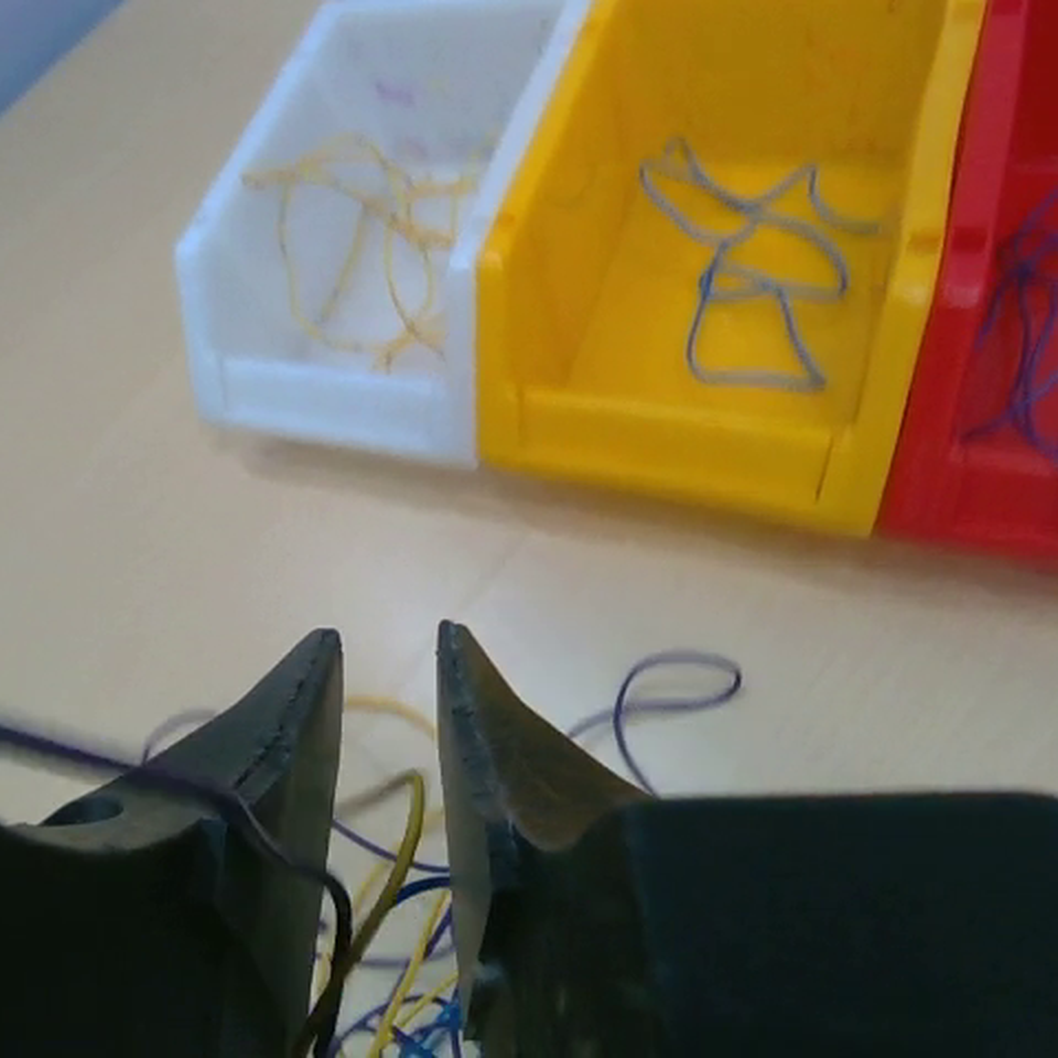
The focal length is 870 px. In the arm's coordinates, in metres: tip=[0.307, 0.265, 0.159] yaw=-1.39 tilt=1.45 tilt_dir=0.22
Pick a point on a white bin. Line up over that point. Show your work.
White bin: pixel (426, 89)
Where the gripper would land: (548, 831)
Error right in the image ≈ -0.014 m
Error up in the image ≈ 0.297 m
Image right, in the arm's axes = (cos(yaw), sin(yaw)) = (cos(-1.39), sin(-1.39)) = (0.180, -0.984)
Image up, in the arm's axes = (-sin(yaw), cos(yaw)) = (0.984, 0.180)
Move = error right · image right + error up · image up = -0.014 · (0.180, -0.984) + 0.297 · (0.984, 0.180) = (0.290, 0.067) m
New position = tip + move = (0.307, 0.265) + (0.290, 0.067) = (0.597, 0.332) m
Distance to move = √(0.290² + 0.067²) = 0.298 m
Lined up to begin with (within 0.02 m)? 0.298 ≥ 0.02, so no
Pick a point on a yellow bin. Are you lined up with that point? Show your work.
Yellow bin: pixel (710, 104)
Where the gripper would land: (548, 831)
Error right in the image ≈ 0.094 m
Error up in the image ≈ 0.242 m
Image right, in the arm's axes = (cos(yaw), sin(yaw)) = (cos(-1.39), sin(-1.39)) = (0.180, -0.984)
Image up, in the arm's axes = (-sin(yaw), cos(yaw)) = (0.984, 0.180)
Move = error right · image right + error up · image up = 0.094 · (0.180, -0.984) + 0.242 · (0.984, 0.180) = (0.255, -0.049) m
New position = tip + move = (0.307, 0.265) + (0.255, -0.049) = (0.562, 0.216) m
Distance to move = √(0.255² + (-0.049)²) = 0.260 m
Lined up (within 0.02 m)? 0.260 ≥ 0.02, so no
